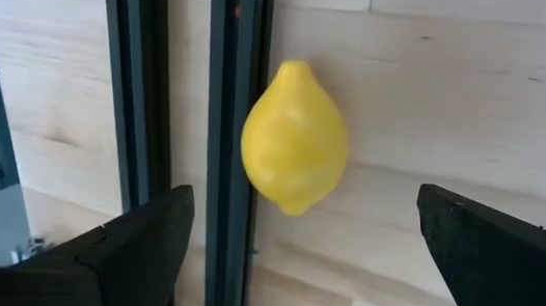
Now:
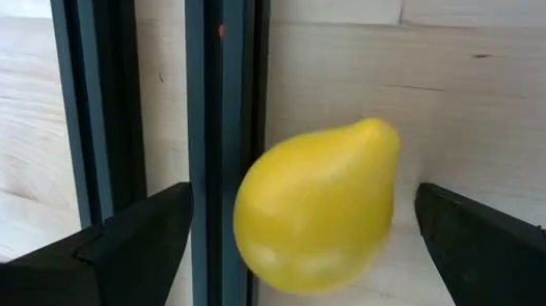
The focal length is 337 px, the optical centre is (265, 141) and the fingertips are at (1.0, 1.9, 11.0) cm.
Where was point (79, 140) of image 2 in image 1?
[121, 101]
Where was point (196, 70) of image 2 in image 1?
[216, 40]
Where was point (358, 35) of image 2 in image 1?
[339, 18]
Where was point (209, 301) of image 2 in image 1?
[217, 220]
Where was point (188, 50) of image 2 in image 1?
[212, 27]
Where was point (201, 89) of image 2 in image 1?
[220, 55]
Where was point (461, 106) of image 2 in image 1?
[412, 74]
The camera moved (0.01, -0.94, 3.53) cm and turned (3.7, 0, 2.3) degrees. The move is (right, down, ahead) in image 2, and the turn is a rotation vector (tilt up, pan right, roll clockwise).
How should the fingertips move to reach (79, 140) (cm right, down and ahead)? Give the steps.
Same point in image 1: (121, 101)
Lens distortion: small
Without the rotation = (121, 101) rotated by (-3.7, 0, -2.3) degrees = (121, 129)
Disparity in x = 121 − 79 = 42 px
Pixels from centre = 121 − 265 = -144 px
Depth = (focal length × move right − pixels from centre × move ahead) ÷ disparity = (337 × 0.01 − (-144) × 3.53) ÷ 42 = (3.37 − (-508.32)) ÷ 42 = 511.69 ÷ 42 = 12.2 cm
Right of the camera = (x − centre x) × depth ÷ focal length = (79 − 265) × 12.2 ÷ 337 = -6.7 cm
Down from the camera = (y − centre y) × depth ÷ focal length = (140 − 141) × 12.2 ÷ 337 = 0.0 cm
From the fingertips = (right, down, depth) − fingertips = (-6.7, 0.0, 12.2) − (1.0, 1.9, 11.0) = (-7.7, -1.9, 1.2) cm
Between the fingers? no
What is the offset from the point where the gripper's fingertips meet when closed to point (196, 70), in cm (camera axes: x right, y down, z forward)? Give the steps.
Same point in image 1: (216, 40)
Lens distortion: small
Without the rotation = (216, 40) rotated by (-3.7, 0, -2.3) degrees = (213, 65)
Disparity in x = 213 − 196 = 17 px
Pixels from centre = 213 − 265 = -52 px
Depth = (focal length × move right − pixels from centre × move ahead) ÷ disparity = (337 × 0.01 − (-52) × 3.53) ÷ 17 = (3.37 − (-183.56)) ÷ 17 = 186.93 ÷ 17 = 11.0 cm
Right of the camera = (x − centre x) × depth ÷ focal length = (196 − 265) × 11.0 ÷ 337 = -2.3 cm
Down from the camera = (y − centre y) × depth ÷ focal length = (70 − 141) × 11.0 ÷ 337 = -2.3 cm
From the fingertips = (right, down, depth) − fingertips = (-2.3, -2.3, 11.0) − (1.0, 1.9, 11.0) = (-3.3, -4.2, 0.0) cm
Between the fingers? no
